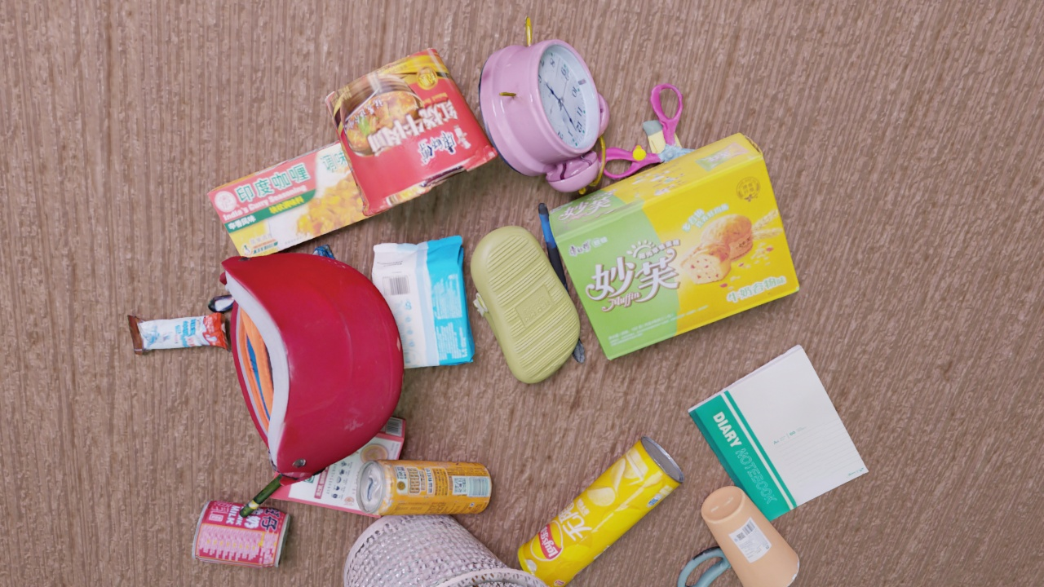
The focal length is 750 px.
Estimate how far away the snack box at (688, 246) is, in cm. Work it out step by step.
Edges: (572, 282), (778, 207)
Real span: about 22.0 cm
Apparent span = sqrt((778 - 572)^2 + (282 - 207)^2) = 219 px
Depth = focal length * real span / apparent span = 750 * 22.0 / 219 = 75.3 cm
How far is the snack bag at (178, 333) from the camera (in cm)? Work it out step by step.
Edges: (131, 335), (226, 331)
Real span: about 9.8 cm
Apparent span = sqrt((226 - 131)^2 + (335 - 331)^2) = 95 px
Depth = focal length * real span / apparent span = 750 * 9.8 / 95 = 77.4 cm
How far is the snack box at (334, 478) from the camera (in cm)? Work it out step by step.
Edges: (274, 499), (401, 419)
Real span: about 16.9 cm
Apparent span = sqrt((401 - 274)^2 + (499 - 419)^2) = 150 px
Depth = focal length * real span / apparent span = 750 * 16.9 / 150 = 84.5 cm
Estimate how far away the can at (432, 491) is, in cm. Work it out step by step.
Edges: (357, 488), (491, 488)
Real span: about 14.8 cm
Apparent span = 491 - 357 = 134 px
Depth = focal length * real span / apparent span = 750 * 14.8 / 134 = 82.8 cm
